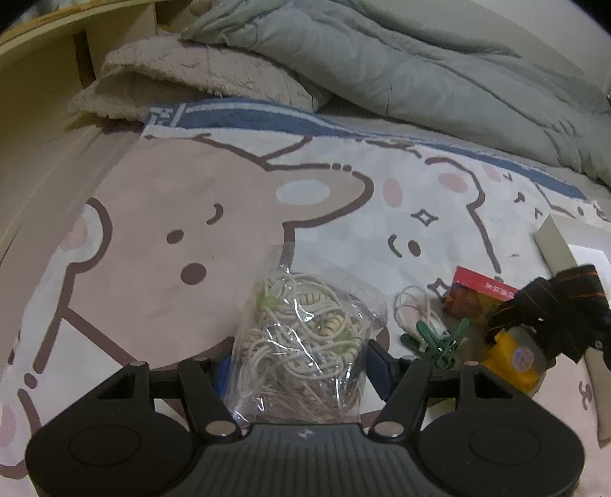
Where along the depth axis is the spot at (109,116), counting from the camera (millimetres)? Answer in JSON.
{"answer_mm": 386}
Guess how far the spot at (184,77) is from the lens. Use millimetres. Answer in JSON.
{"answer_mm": 353}
Which of these two is further from the camera: the spot at (394,277), the spot at (96,156)? Answer in JSON.
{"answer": "spot at (96,156)"}
I want to know how far the spot at (367,263) is from the camera. Use millimetres. Answer in JSON.
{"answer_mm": 287}
Say the depth of the spot at (204,275). Use millimetres. Answer in JSON.
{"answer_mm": 252}
If you measured straight from the spot at (184,77) to the spot at (96,156) with a ruler, what would you get (millimetres)? Answer in JSON.
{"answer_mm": 208}
Distance of the spot at (73,171) from camera < 200 mm? Answer in JSON.
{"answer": false}
